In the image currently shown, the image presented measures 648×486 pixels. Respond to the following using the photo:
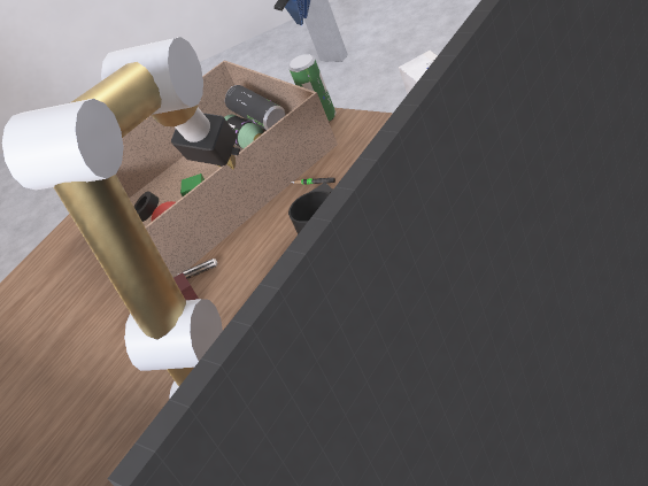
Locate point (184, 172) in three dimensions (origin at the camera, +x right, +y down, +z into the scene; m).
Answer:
(-0.277, -0.139, 1.751)

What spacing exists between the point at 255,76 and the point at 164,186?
0.280 meters

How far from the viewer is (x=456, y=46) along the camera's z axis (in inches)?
32.65

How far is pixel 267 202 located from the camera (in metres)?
1.591

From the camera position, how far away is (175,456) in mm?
603

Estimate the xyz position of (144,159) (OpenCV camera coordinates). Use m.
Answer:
(-0.355, -0.165, 1.742)

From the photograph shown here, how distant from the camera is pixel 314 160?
5.342 feet

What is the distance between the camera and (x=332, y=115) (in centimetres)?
171.1

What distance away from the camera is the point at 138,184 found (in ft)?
5.752

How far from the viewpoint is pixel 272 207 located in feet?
5.173

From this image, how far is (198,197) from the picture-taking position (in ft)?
4.887

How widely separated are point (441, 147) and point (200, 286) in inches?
29.53

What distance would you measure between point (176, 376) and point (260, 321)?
1.936 feet

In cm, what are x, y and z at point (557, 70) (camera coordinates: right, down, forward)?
(26.7, -19.7, 100.4)

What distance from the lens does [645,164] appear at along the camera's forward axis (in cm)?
131.4

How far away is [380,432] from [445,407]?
122 millimetres

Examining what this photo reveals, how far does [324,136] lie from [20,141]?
0.730 m
